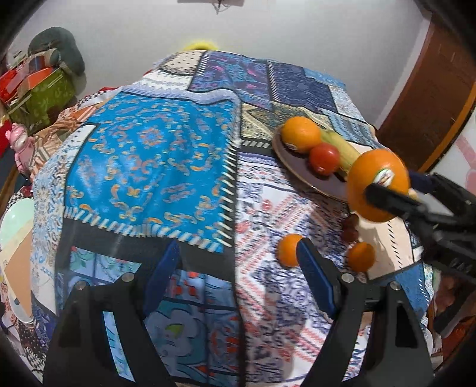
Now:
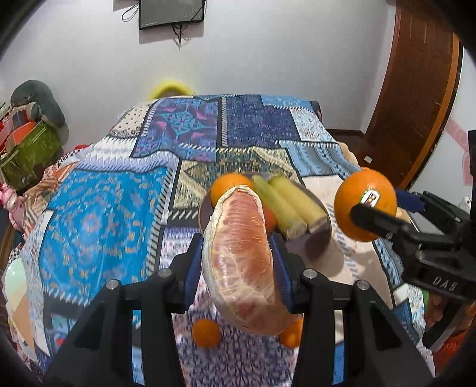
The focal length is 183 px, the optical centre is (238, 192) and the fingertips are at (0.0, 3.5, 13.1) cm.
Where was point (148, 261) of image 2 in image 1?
[225, 179]
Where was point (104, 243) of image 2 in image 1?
[169, 157]
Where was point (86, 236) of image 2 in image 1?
[143, 149]
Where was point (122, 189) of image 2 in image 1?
[187, 112]
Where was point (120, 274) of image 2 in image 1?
[185, 193]
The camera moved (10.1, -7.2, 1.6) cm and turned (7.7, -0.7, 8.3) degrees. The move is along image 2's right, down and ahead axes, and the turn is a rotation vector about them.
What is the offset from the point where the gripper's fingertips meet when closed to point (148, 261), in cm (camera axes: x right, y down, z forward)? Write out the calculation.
Match in image 1: (225, 179)
Lens distortion: too large to triangulate
Depth: about 19.8 cm
Right of the camera: about -11.3 cm
Down from the camera: about 8.7 cm
Offset = (right, down, depth) - fingertips = (-11.3, 8.7, 19.8) - (0.0, 3.5, 13.1) = (-11.3, 5.2, 6.7) cm
Between the fingers? no
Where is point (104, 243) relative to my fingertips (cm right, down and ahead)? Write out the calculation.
Match in image 1: (169, 157)
Lens distortion: too large to triangulate
Depth: about 19.3 cm
Right of the camera: about -18.3 cm
Down from the camera: about 7.1 cm
Offset = (right, down, depth) - fingertips = (-18.3, 7.1, 19.3) - (0.0, 3.5, 13.1) = (-18.3, 3.6, 6.2) cm
Between the fingers? no
